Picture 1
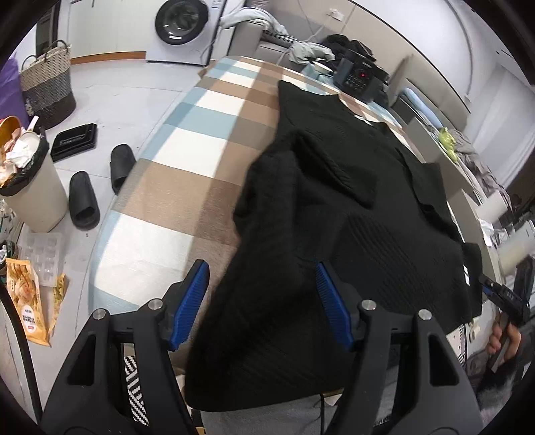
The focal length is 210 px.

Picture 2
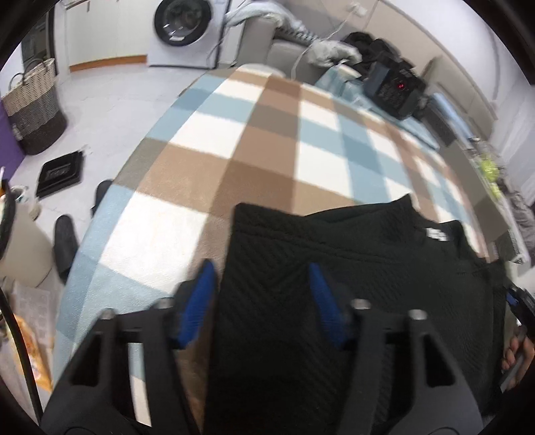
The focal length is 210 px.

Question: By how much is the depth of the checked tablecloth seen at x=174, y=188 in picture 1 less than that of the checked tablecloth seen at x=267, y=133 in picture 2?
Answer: 5.2 centimetres

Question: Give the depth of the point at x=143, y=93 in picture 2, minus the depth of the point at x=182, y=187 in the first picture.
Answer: 92.3 centimetres

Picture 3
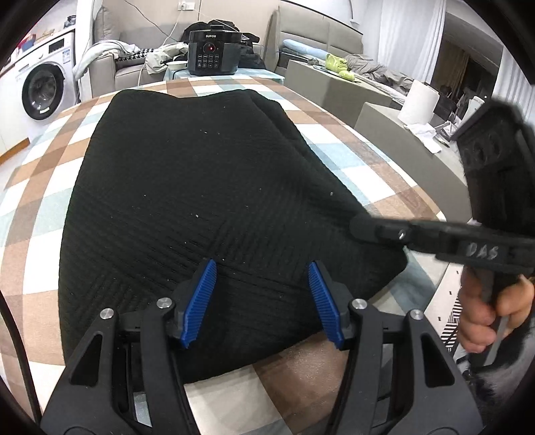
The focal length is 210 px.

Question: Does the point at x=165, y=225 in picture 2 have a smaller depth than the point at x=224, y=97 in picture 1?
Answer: Yes

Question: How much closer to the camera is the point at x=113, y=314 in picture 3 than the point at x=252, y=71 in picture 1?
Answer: 40.9 centimetres

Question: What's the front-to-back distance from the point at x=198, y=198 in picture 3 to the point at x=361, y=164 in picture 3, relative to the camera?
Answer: Approximately 14.3 centimetres

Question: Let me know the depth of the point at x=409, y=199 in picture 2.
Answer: Approximately 22.4 centimetres

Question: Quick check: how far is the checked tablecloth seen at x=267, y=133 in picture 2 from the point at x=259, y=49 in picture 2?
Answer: Approximately 141.8 centimetres

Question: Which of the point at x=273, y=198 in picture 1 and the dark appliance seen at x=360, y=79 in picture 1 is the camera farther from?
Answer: The dark appliance seen at x=360, y=79 in picture 1

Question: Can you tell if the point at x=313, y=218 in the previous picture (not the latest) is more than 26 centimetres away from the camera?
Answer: No

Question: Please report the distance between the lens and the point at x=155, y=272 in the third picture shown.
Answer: Approximately 12.2 centimetres

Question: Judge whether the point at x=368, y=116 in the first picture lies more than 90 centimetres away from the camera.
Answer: No

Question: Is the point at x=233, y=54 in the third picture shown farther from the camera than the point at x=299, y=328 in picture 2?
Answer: Yes

